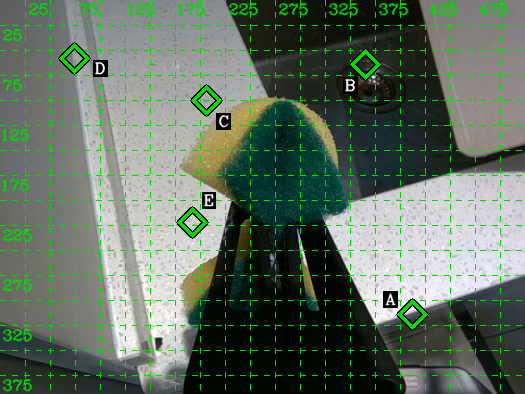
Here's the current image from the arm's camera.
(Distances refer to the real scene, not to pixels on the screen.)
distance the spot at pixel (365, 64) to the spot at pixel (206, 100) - 44 cm.
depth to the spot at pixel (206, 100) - 40 cm.
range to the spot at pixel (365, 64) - 74 cm.
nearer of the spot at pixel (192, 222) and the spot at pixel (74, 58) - The spot at pixel (192, 222).
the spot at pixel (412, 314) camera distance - 30 cm.
